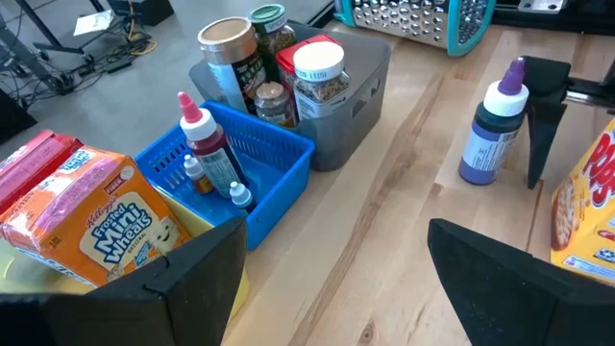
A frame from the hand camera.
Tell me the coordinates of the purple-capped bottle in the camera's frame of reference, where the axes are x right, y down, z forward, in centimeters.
(14.0, -4.4, 23.0)
